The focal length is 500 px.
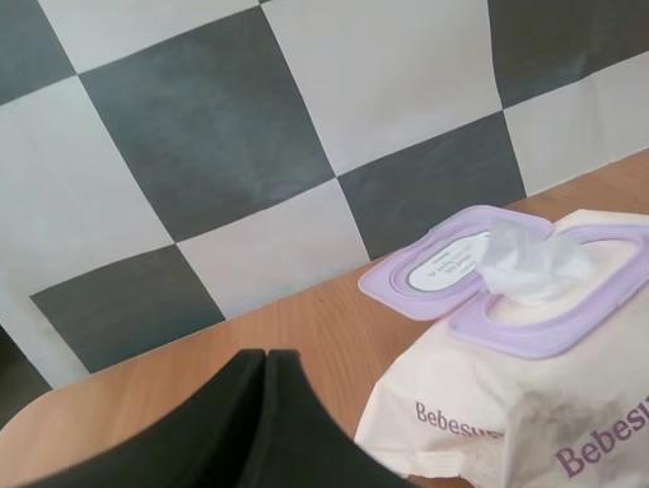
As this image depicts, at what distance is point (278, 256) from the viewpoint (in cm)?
45.1

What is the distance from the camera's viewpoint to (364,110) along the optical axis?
407mm

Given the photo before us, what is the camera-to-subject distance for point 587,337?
0.199 m

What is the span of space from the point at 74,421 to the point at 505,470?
398 millimetres

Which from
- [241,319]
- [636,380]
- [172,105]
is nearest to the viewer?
[636,380]

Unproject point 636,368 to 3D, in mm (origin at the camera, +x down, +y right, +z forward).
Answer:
(47, 118, 187)

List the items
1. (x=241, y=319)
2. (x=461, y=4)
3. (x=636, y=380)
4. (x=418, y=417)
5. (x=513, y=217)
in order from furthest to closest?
(x=241, y=319) > (x=461, y=4) > (x=513, y=217) > (x=418, y=417) > (x=636, y=380)

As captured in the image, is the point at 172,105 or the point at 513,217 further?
the point at 172,105

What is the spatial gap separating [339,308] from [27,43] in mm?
312

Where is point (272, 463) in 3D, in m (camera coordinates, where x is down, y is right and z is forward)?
(0.030, -0.007, 0.069)

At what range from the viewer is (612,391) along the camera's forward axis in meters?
0.183

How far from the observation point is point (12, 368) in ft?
6.646

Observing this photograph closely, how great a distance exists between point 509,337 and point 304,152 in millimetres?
255

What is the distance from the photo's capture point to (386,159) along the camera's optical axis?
16.93 inches

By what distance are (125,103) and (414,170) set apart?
0.244m

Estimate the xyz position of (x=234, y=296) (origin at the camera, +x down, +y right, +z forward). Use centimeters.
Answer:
(4.9, -8.4, 46.6)

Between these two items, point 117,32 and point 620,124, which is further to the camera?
point 620,124

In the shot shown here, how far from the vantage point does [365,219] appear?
44.6cm

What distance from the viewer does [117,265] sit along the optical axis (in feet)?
1.460

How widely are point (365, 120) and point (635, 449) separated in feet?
1.001

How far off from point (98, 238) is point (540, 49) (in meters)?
0.400

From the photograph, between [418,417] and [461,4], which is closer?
[418,417]

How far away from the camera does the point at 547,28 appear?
1.240 feet
